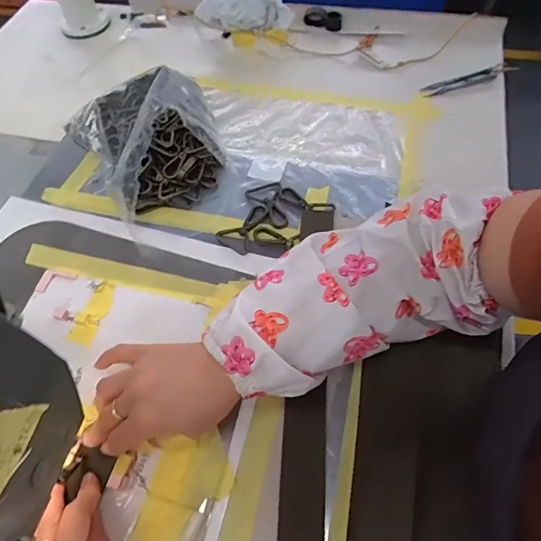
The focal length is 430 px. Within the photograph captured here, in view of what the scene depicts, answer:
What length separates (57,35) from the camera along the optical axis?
71.4 centimetres

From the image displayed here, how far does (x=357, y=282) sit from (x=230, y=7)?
0.496 meters

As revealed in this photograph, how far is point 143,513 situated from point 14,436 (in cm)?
18.3

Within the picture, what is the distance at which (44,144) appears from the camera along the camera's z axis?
56.0cm

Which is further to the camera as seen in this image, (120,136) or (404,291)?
(120,136)

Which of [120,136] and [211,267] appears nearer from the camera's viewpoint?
[211,267]

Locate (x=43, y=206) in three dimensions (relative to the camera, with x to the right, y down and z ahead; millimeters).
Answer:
(-258, -72, 490)

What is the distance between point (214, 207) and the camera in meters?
0.490

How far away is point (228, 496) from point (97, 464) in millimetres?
109

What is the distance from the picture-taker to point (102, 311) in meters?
0.421

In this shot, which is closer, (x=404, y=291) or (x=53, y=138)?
(x=404, y=291)

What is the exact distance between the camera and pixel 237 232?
46.4 cm

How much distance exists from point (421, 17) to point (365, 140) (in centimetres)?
28.3

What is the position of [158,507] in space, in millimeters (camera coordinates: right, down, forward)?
(-86, 183, 333)

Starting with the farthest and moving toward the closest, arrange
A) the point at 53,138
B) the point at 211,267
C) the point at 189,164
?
the point at 53,138 > the point at 189,164 > the point at 211,267

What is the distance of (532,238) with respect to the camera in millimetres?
261

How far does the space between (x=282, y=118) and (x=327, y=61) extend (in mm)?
137

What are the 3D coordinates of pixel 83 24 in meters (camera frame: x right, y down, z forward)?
(-0.309, -0.407, 0.713)

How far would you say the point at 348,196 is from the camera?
0.482 meters

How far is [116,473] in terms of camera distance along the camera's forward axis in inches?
13.31

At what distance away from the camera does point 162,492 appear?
339 millimetres

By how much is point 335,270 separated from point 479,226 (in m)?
0.106

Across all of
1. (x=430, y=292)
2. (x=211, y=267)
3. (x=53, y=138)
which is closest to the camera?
(x=430, y=292)
